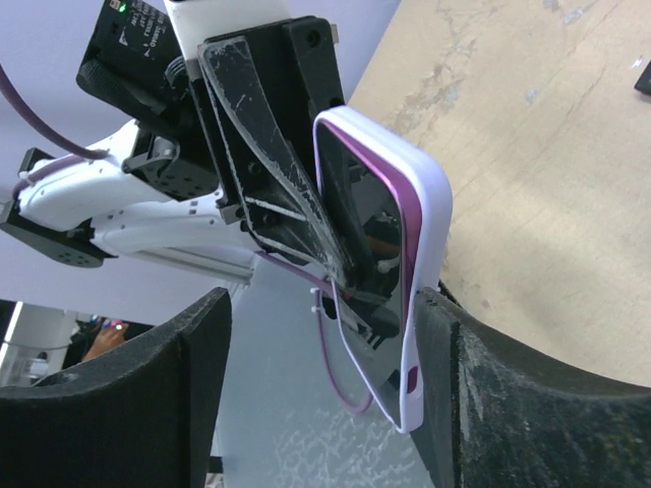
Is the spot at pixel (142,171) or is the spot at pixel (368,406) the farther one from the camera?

the spot at pixel (368,406)

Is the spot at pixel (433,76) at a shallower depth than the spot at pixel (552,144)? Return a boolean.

false

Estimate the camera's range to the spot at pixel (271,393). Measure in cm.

~64.8 cm

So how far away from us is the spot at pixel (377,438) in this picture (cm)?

~42.9 cm

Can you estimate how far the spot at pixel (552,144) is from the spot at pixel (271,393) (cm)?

~49.6 cm

